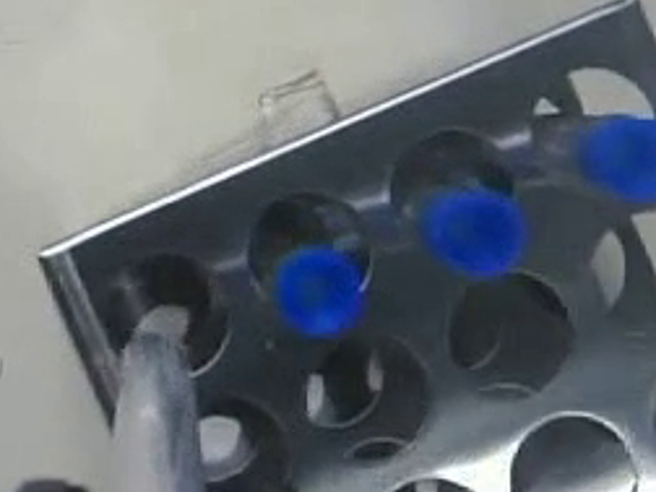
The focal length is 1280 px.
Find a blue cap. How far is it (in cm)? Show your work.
Pixel: (631, 157)
Edge pixels: (632, 115), (632, 201)
Size in the image = 201 - 115 = 86 px
Physical size ≈ 1.2 cm
Distance = focal length · physical size / size in the image = 1280 · 1.2 / 86 = 17.9 cm
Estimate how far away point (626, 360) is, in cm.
21.4
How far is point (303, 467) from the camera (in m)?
0.21
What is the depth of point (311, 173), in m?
0.21
